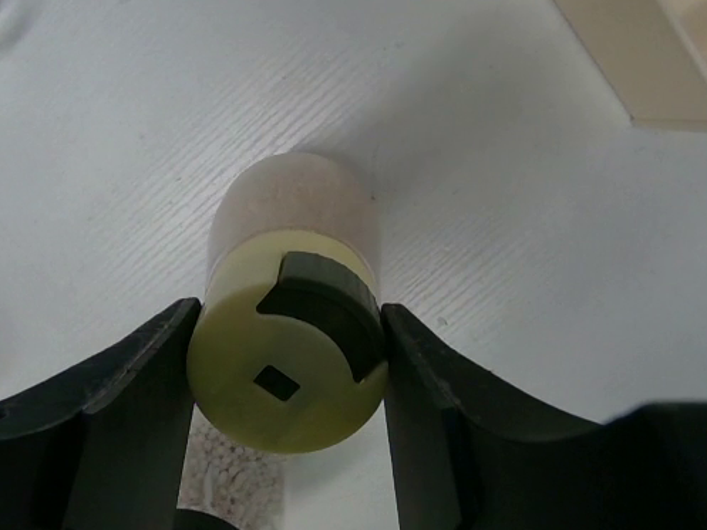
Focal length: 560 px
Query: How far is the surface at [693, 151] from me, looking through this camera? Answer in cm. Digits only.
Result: 24.9
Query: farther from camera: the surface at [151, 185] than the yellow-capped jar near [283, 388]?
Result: Yep.
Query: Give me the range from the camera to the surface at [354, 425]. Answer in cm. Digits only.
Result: 12.6
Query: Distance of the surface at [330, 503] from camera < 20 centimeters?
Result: Nope.
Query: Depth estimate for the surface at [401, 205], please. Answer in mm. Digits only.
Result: 256
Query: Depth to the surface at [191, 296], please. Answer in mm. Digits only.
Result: 267
